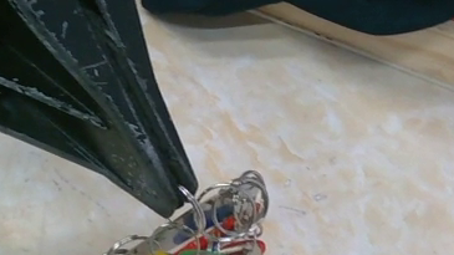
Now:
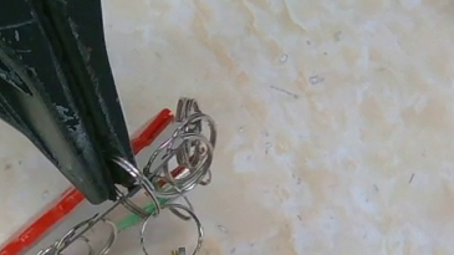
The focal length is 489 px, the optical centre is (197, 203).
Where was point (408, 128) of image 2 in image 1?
[414, 230]
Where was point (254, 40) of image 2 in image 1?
[260, 171]
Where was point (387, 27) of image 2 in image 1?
[376, 149]
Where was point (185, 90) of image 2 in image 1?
hidden
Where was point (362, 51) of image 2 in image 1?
[357, 170]
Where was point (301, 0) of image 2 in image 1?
[296, 136]
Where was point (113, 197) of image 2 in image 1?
moved
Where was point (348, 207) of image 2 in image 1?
out of view
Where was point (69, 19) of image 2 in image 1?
moved
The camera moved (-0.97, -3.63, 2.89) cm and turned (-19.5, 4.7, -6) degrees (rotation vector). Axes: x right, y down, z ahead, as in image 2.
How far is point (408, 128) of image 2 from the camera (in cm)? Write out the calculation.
Same point in image 1: (414, 230)
Lens distortion: small
Without the rotation = (414, 230) rotated by (19.5, -4.7, 6) degrees = (378, 83)
Shift in y = 83 − 128 = -45 px
Pixels from centre = 83 − 203 = -120 px
Depth = (focal length × move down − pixels from centre × move ahead) ÷ shift = (489 × (-3.63) − (-120) × 2.89) ÷ (-45) = (-1775.07 − (-346.8)) ÷ (-45) = -1428.27 ÷ (-45) = 31.7 cm
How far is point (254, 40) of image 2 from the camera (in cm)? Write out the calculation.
Same point in image 1: (260, 171)
Lens distortion: small
Without the rotation = (260, 171) rotated by (19.5, -4.7, 6) degrees = (235, 0)
Shift in y = 0 − 40 = -40 px
Pixels from centre = 0 − 203 = -203 px
Depth = (focal length × move down − pixels from centre × move ahead) ÷ shift = (489 × (-3.63) − (-203) × 2.89) ÷ (-40) = (-1775.07 − (-586.67)) ÷ (-40) = -1188.4 ÷ (-40) = 29.7 cm
